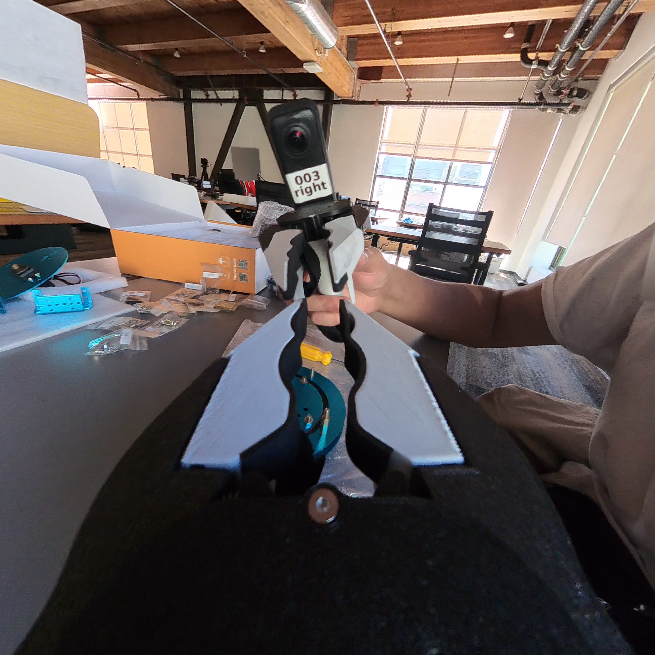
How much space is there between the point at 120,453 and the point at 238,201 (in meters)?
3.138

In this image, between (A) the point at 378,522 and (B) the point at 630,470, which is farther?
(B) the point at 630,470

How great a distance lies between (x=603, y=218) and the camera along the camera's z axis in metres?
2.960

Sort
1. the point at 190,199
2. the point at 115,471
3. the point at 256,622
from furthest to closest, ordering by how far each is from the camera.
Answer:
the point at 190,199, the point at 115,471, the point at 256,622

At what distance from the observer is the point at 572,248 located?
352.4cm

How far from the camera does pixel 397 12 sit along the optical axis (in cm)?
359.5

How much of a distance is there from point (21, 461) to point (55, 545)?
7.8cm

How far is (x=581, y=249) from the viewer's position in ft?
10.739

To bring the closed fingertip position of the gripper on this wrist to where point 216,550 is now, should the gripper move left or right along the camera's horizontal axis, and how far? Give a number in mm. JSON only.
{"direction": "left", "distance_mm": 19}

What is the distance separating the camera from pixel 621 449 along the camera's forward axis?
11.06 inches

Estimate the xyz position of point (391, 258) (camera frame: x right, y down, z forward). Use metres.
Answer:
(1.163, -1.256, 4.970)

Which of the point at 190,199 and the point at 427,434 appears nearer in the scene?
the point at 427,434

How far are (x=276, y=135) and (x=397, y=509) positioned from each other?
0.270 meters

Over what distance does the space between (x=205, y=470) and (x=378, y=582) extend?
0.040m

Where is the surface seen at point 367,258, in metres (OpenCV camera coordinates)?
(0.041, -0.071, 0.280)

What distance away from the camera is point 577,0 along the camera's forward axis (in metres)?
2.906

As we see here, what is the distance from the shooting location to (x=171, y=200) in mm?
804

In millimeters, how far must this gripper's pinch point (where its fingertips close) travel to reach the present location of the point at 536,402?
479

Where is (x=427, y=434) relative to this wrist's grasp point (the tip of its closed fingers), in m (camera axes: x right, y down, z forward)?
(0.025, 0.041, -0.084)

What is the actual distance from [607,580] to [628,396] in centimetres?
17.3

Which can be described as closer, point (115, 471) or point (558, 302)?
point (115, 471)

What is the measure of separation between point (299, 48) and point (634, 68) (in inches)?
160.48

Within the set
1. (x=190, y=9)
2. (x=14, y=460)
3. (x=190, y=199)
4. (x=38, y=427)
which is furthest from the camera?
(x=190, y=9)

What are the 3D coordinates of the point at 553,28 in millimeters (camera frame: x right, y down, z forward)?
(2978, -3946, 3627)

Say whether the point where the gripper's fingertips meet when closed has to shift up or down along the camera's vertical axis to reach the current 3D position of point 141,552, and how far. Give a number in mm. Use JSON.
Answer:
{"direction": "down", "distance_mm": 52}

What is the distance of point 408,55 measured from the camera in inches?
170.03

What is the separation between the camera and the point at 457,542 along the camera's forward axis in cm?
4.7
